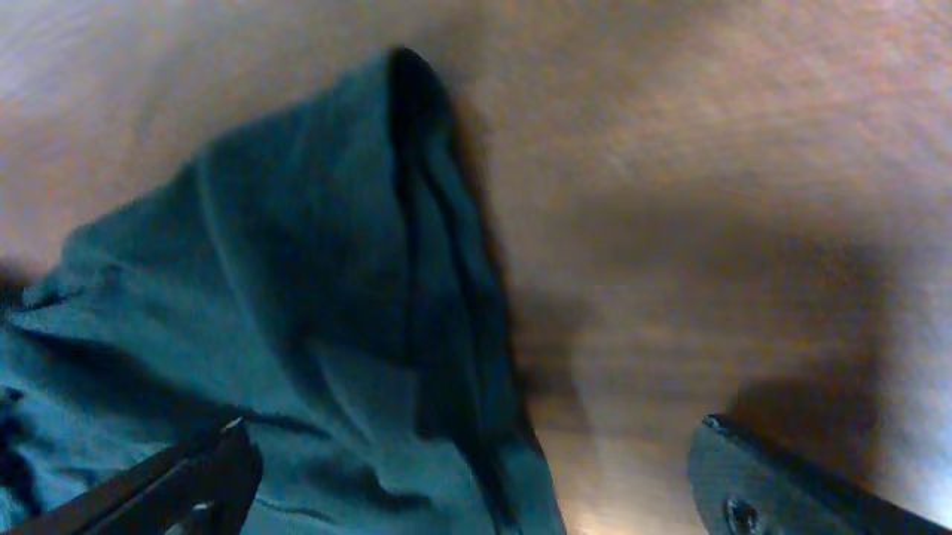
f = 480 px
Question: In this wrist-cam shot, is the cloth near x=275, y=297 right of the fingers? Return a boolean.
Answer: False

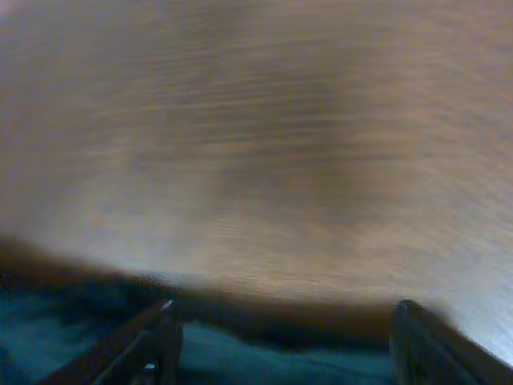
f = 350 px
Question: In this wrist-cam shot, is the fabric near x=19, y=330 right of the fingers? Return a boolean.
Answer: False

